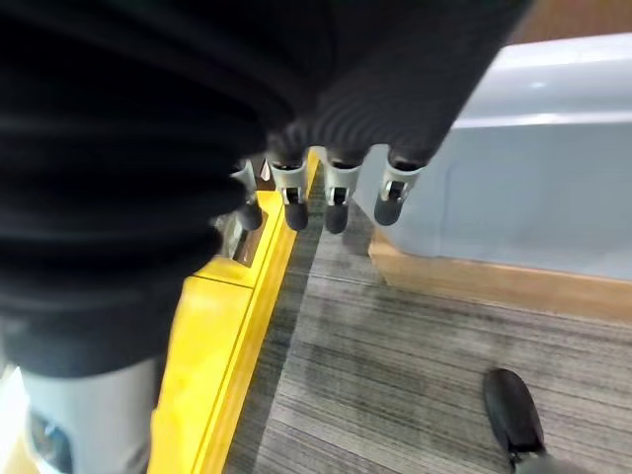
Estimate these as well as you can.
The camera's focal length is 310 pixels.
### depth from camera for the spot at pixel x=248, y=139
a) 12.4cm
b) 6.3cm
b)

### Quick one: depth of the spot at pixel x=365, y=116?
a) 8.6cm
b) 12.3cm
a)

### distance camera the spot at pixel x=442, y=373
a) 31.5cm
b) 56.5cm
b)

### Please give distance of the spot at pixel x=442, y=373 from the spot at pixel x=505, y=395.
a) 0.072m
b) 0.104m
b)

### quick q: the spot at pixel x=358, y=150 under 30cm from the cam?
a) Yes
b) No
a)

